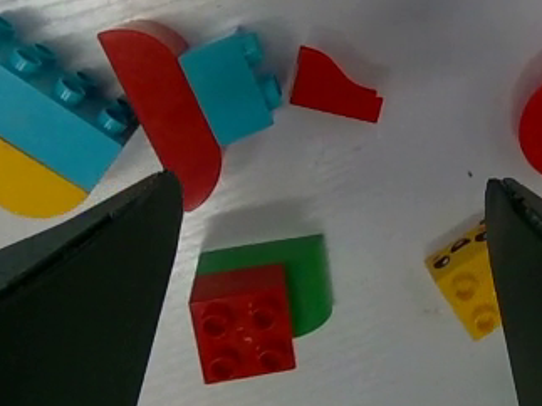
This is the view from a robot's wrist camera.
Someone told to hand over the left one of the yellow brick at column 457, row 267 and the teal-blue brick at column 10, row 86, as seen in this photo, gives the yellow brick at column 457, row 267. Was that wrong?
=> yes
If the teal-blue brick at column 10, row 86 is the target, is a rightward correction in the camera view the wrong move?
=> yes
